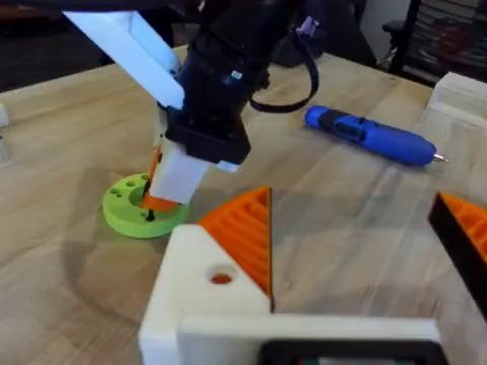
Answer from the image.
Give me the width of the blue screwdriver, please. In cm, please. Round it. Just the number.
4

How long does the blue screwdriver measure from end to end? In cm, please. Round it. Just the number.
23

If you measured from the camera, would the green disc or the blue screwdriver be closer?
green disc

